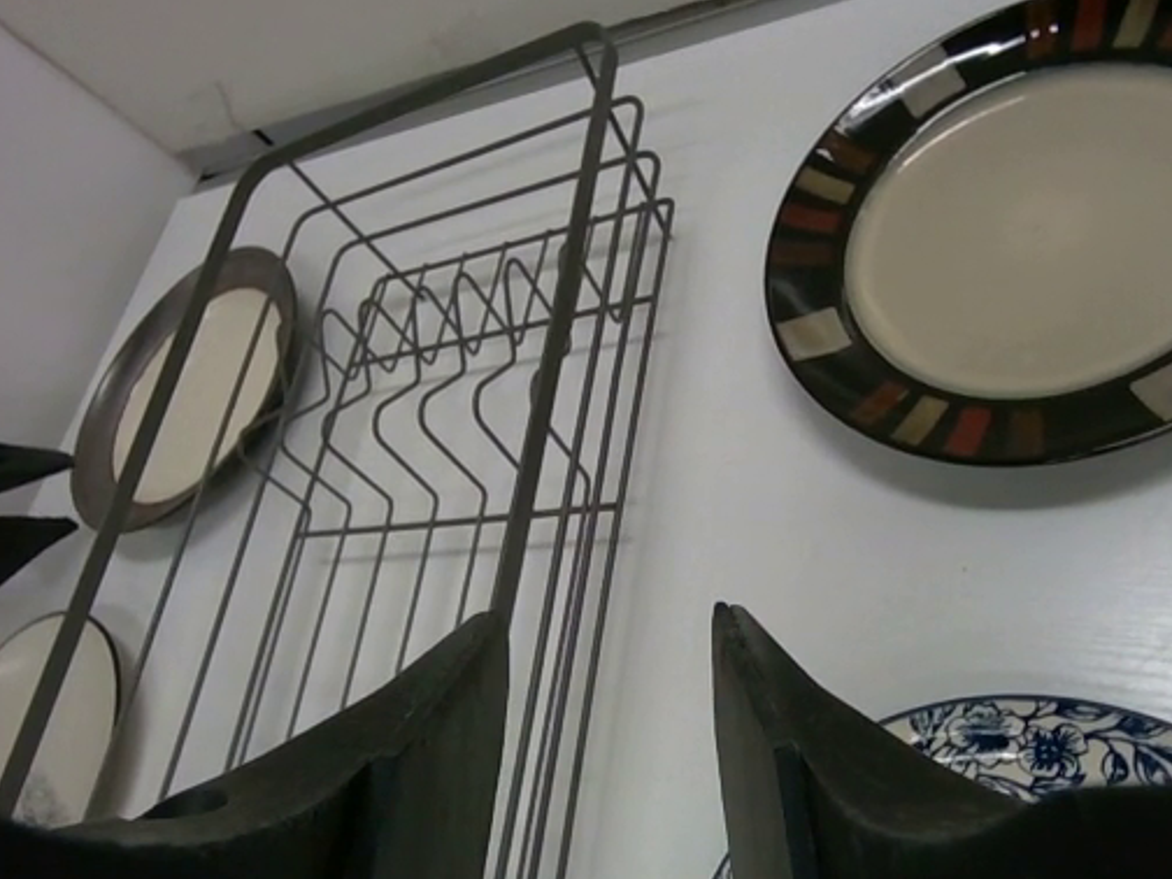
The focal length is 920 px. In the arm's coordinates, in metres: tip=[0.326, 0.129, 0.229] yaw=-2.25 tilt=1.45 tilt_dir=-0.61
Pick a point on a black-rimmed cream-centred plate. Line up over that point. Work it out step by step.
Black-rimmed cream-centred plate: at (1098, 210)
Going straight down, the gripper lands at: (934, 851)
Gap right in the picture ≈ 0.108 m
Gap up in the picture ≈ 0.222 m
Picture right, in the arm's axes = (cos(yaw), sin(yaw)) = (cos(-2.25), sin(-2.25)) = (-0.628, -0.778)
Picture up, in the arm's axes = (-sin(yaw), cos(yaw)) = (0.778, -0.628)
Move = gap right · picture right + gap up · picture up = 0.108 · (-0.628, -0.778) + 0.222 · (0.778, -0.628) = (0.105, -0.223) m
Goal = tip + move = (0.326, 0.129) + (0.105, -0.223) = (0.431, -0.094) m
Distance to move = √(0.105² + (-0.223)²) = 0.246 m
Lined up to begin with (within 0.02 m)? 0.246 ≥ 0.02, so no
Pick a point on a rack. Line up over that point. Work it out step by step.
Rack: at (438, 473)
Going straight down, the gripper lands at: (934, 851)
Gap right in the picture ≈ -0.224 m
Gap up in the picture ≈ 0.216 m
Picture right, in the arm's axes = (cos(yaw), sin(yaw)) = (cos(-2.25), sin(-2.25)) = (-0.628, -0.778)
Picture up, in the arm's axes = (-sin(yaw), cos(yaw)) = (0.778, -0.628)
Move = gap right · picture right + gap up · picture up = -0.224 · (-0.628, -0.778) + 0.216 · (0.778, -0.628) = (0.309, 0.039) m
Goal = tip + move = (0.326, 0.129) + (0.309, 0.039) = (0.635, 0.168) m
Distance to move = √(0.309² + 0.039²) = 0.311 m
Lined up to begin with (within 0.02 m)? 0.311 ≥ 0.02, so no
